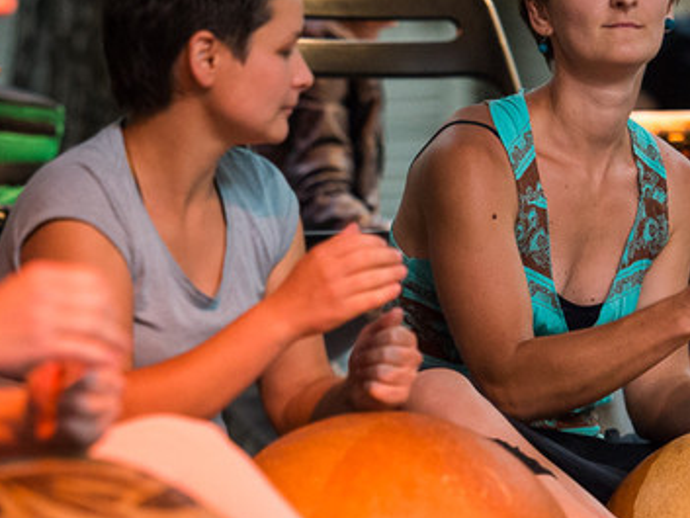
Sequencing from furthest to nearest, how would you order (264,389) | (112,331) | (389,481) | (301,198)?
(301,198), (264,389), (389,481), (112,331)

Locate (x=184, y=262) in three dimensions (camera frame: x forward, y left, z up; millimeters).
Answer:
(5662, 257, -6)

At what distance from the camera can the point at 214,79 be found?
5.64m

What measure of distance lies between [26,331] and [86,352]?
10 centimetres

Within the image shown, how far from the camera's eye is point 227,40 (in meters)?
5.66

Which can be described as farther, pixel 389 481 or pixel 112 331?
pixel 389 481

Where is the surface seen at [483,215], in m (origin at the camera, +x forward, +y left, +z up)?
(6.27, -0.25, 0.08)

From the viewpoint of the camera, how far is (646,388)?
6799 millimetres

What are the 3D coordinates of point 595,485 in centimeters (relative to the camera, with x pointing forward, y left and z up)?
(630, -44, -40)

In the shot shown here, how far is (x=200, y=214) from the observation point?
5800 mm

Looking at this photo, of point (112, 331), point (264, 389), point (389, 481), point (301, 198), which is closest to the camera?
point (112, 331)

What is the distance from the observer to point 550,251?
646 cm

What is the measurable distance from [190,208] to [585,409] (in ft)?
3.64

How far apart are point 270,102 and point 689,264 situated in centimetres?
147

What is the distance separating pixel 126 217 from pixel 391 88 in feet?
54.7

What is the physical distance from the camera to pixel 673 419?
6.64 meters

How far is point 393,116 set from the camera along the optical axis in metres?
21.7

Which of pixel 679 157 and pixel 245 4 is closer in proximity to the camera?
pixel 245 4

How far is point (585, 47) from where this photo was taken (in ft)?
21.2

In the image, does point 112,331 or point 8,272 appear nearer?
point 112,331

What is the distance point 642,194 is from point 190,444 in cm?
228

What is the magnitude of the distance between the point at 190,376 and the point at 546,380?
1.22m

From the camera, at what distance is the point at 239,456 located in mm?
4622
